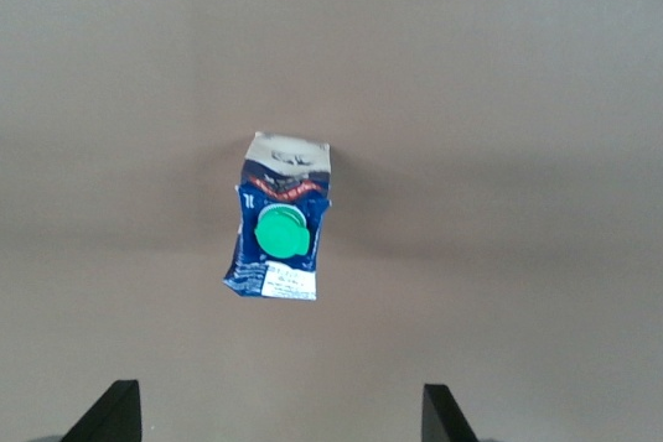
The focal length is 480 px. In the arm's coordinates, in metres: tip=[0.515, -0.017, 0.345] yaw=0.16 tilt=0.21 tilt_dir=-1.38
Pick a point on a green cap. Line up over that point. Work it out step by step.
Green cap: pixel (283, 234)
Spot straight below the gripper: (296, 240)
Offset right in the image: about -0.009 m
Offset up in the image: about 0.003 m
Image right, in the arm's axes = (cos(yaw), sin(yaw)) = (cos(0.16), sin(0.16)) = (0.987, 0.159)
Image up, in the arm's axes = (-sin(yaw), cos(yaw)) = (-0.159, 0.987)
Move = offset right * image right + offset up * image up = -0.009 * (0.987, 0.159) + 0.003 * (-0.159, 0.987) = (-0.009, 0.002) m
Goal = tip + move = (0.515, -0.017) + (-0.009, 0.002) = (0.506, -0.015) m
Length of the move = sqrt((-0.009)^2 + 0.002^2) = 0.009 m
Already lined up (within 0.02 m)? 0.009 < 0.02, so yes
